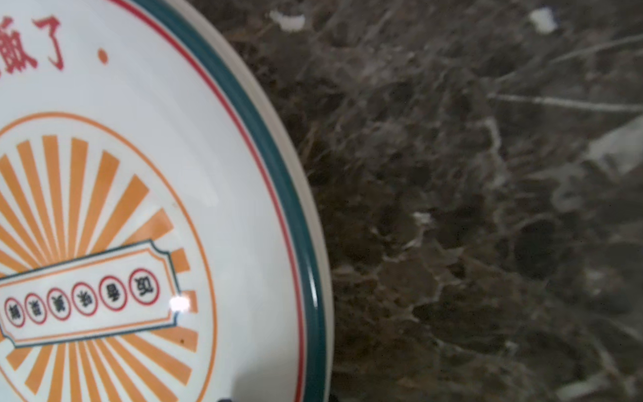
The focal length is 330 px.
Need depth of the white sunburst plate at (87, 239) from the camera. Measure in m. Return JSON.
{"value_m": 0.100}

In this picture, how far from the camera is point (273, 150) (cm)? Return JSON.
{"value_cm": 7.5}

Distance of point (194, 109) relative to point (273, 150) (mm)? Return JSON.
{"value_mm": 24}

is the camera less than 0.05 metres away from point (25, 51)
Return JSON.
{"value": false}

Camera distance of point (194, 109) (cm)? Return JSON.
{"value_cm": 8.1}

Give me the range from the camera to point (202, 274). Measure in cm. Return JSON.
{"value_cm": 9.1}

